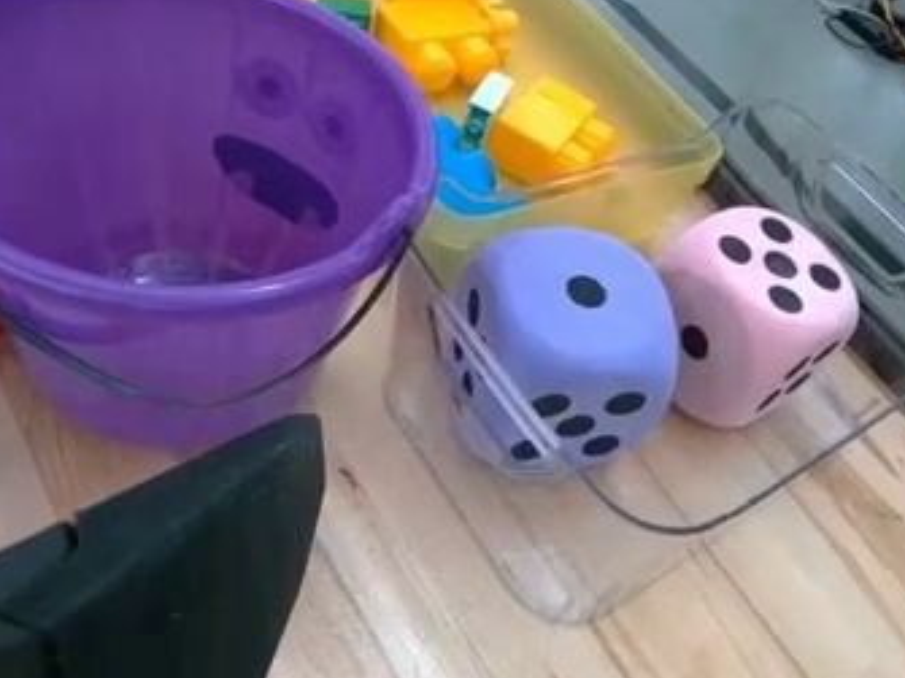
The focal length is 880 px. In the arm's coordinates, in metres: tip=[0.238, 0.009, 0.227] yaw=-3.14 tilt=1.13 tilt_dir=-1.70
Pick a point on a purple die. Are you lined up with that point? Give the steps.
Purple die: at (563, 298)
Going straight down, the gripper lands: below the picture
Offset right in the picture ≈ 0.037 m
Offset up in the picture ≈ 0.181 m
Picture right, in the arm's axes = (cos(yaw), sin(yaw)) = (cos(-3.14), sin(-3.14)) = (-1.000, -0.002)
Picture up, in the arm's axes = (-sin(yaw), cos(yaw)) = (0.002, -1.000)
Move = offset right × picture right + offset up × picture up = 0.037 × (-1.000, -0.002) + 0.181 × (0.002, -1.000) = (-0.037, -0.181) m
Goal = tip + move = (0.238, 0.009) + (-0.037, -0.181) = (0.201, -0.172) m
Length of the move = √((-0.037)² + (-0.181)²) = 0.185 m
Lined up (within 0.02 m)? 0.185 ≥ 0.02, so no
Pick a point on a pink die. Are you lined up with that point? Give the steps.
Pink die: at (760, 290)
Going straight down, the gripper lands: below the picture
Offset right in the picture ≈ 0.131 m
Offset up in the picture ≈ 0.215 m
Picture right, in the arm's axes = (cos(yaw), sin(yaw)) = (cos(-3.14), sin(-3.14)) = (-1.000, -0.002)
Picture up, in the arm's axes = (-sin(yaw), cos(yaw)) = (0.002, -1.000)
Move = offset right × picture right + offset up × picture up = 0.131 × (-1.000, -0.002) + 0.215 × (0.002, -1.000) = (-0.131, -0.215) m
Goal = tip + move = (0.238, 0.009) + (-0.131, -0.215) = (0.107, -0.206) m
Length of the move = √((-0.131)² + (-0.215)²) = 0.252 m
Lined up (within 0.02 m)? 0.252 ≥ 0.02, so no
